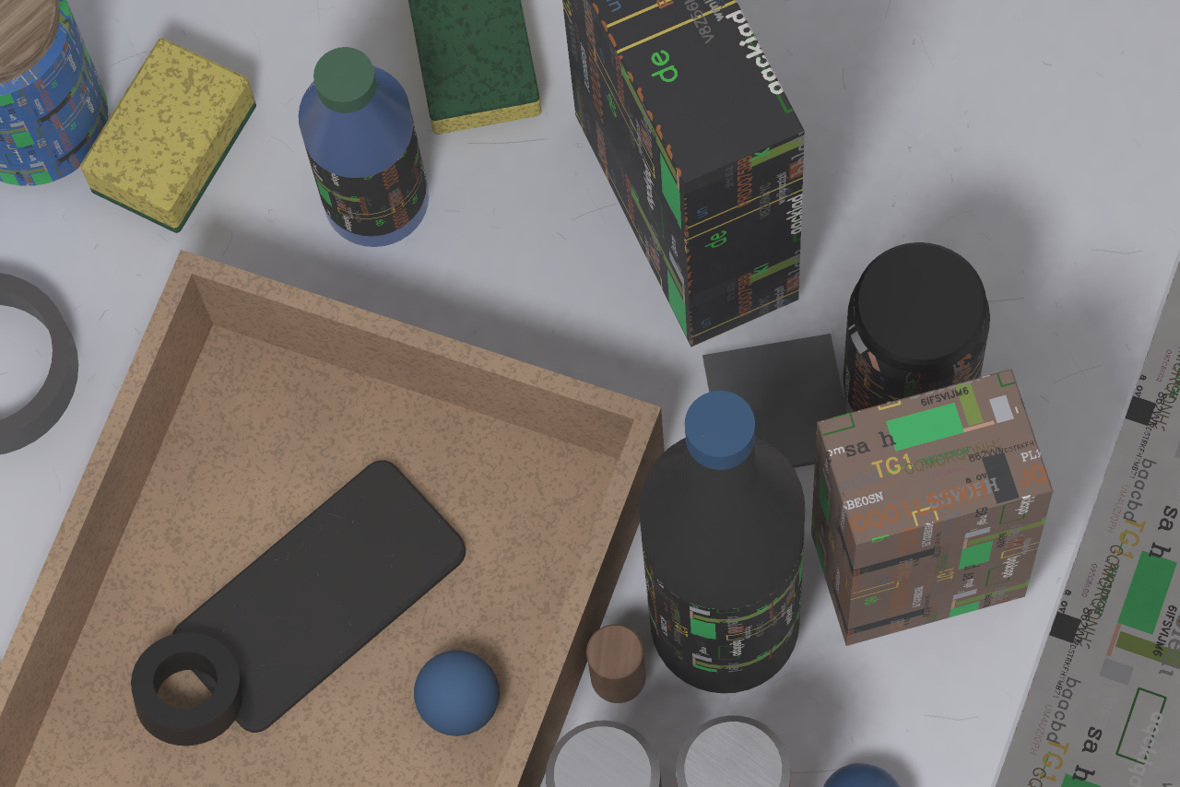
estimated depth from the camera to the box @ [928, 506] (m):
1.56
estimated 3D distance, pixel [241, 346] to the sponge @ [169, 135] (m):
0.12
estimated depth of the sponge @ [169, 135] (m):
1.80
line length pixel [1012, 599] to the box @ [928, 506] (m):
0.18
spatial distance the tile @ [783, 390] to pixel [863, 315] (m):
0.12
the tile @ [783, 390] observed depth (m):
1.76
